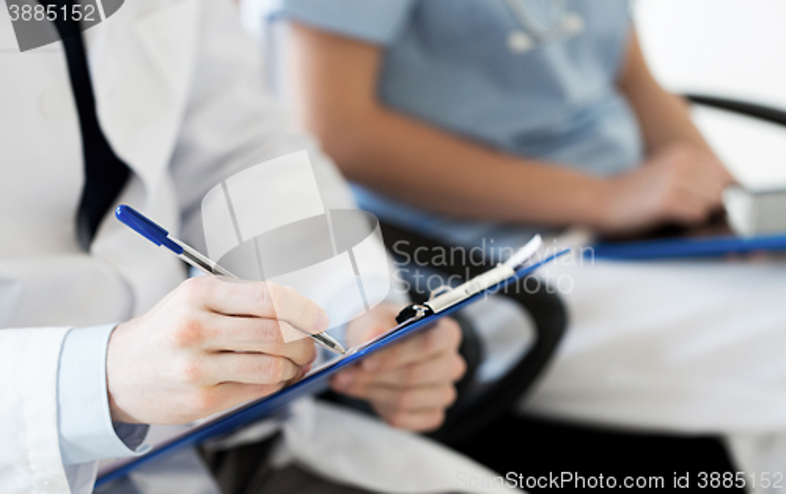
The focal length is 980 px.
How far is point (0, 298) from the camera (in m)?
0.557
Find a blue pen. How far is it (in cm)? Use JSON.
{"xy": [194, 257], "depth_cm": 45.3}
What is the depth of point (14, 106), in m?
0.564
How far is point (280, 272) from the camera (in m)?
0.467
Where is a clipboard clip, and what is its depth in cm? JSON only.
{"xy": [470, 285], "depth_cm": 52.2}
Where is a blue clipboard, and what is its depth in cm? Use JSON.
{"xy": [299, 387], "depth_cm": 55.0}
